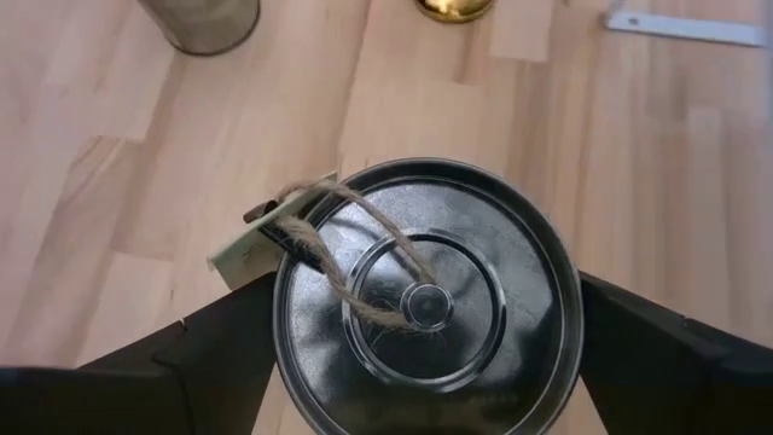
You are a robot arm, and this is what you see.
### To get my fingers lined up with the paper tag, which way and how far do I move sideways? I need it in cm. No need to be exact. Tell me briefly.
The TCP must translate sideways to align with the paper tag, by 4 centimetres left.

